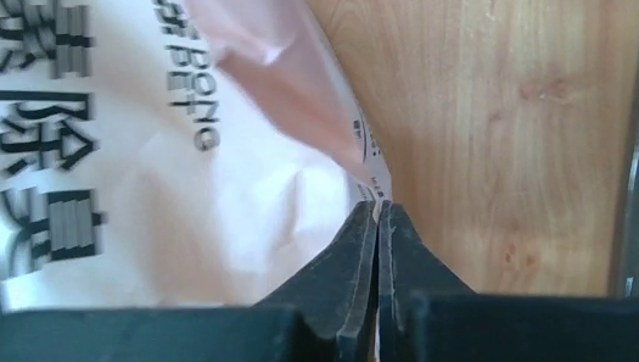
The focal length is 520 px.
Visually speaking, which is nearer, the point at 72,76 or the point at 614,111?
the point at 72,76

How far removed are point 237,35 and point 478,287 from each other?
0.186m

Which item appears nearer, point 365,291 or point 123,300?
point 365,291

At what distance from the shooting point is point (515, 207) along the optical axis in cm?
27.1

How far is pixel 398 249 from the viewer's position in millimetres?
106

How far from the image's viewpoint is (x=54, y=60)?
14.6cm

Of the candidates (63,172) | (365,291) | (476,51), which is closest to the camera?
(365,291)

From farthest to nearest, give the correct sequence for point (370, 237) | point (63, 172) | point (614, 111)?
point (614, 111) > point (63, 172) > point (370, 237)

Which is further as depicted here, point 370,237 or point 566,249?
point 566,249

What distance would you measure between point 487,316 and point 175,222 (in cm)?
13.6

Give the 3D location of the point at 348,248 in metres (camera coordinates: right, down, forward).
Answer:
(0.006, 0.014, 0.109)

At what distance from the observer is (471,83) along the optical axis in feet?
0.919

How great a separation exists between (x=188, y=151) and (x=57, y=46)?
45 millimetres

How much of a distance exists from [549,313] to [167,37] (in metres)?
0.152

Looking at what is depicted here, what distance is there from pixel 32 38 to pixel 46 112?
20 millimetres

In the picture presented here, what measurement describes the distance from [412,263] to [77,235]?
0.303ft

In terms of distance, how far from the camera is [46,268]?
0.139 m

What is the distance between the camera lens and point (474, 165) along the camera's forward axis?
279 mm

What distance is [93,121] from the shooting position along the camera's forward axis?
15.0 cm

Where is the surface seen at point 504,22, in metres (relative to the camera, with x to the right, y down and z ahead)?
(0.102, -0.087, 0.275)

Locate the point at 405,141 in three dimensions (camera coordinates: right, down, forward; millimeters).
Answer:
(49, -22, 291)

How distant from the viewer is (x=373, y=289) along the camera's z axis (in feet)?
0.297

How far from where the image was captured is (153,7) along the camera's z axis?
6.33 inches
